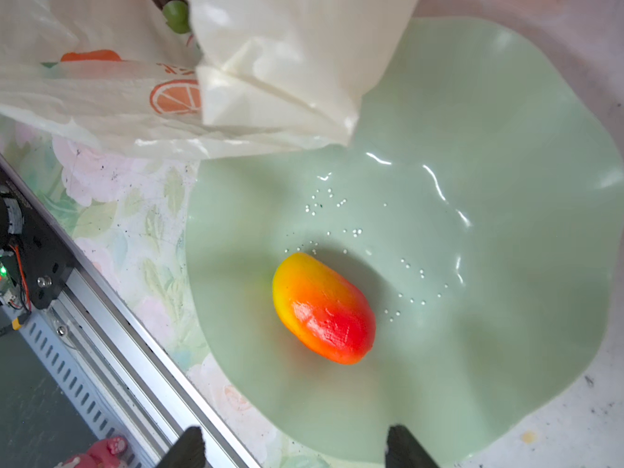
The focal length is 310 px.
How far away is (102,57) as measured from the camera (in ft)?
0.732

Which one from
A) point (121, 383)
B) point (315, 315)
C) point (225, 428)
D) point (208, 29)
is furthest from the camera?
point (121, 383)

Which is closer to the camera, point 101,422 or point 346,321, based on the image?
point 346,321

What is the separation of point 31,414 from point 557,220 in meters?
0.504

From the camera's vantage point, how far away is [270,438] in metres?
0.247

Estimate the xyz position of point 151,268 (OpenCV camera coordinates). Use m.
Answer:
(-0.150, 0.031, 0.281)

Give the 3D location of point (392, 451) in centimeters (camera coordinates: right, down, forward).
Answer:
(2.2, 5.6, 8.2)

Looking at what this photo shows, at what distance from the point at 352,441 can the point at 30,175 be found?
0.396 meters

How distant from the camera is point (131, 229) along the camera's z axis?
0.288 metres

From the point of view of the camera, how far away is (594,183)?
149 millimetres

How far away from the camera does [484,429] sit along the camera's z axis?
0.504 feet

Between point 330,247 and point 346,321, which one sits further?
point 330,247

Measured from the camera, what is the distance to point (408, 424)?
0.571ft

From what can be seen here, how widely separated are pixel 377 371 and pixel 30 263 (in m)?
0.359

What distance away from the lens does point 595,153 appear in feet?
0.478

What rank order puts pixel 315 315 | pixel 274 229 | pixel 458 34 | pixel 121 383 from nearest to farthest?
1. pixel 458 34
2. pixel 315 315
3. pixel 274 229
4. pixel 121 383

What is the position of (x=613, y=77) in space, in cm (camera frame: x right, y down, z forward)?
(17.1, -8.2, 19.9)

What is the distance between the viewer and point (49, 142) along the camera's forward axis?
0.318m

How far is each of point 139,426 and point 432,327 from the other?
28.5 cm

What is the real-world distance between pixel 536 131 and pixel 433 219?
7.0cm

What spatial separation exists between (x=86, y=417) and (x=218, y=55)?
0.378 m

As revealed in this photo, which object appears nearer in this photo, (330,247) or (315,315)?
(315,315)

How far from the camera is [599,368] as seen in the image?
0.194m
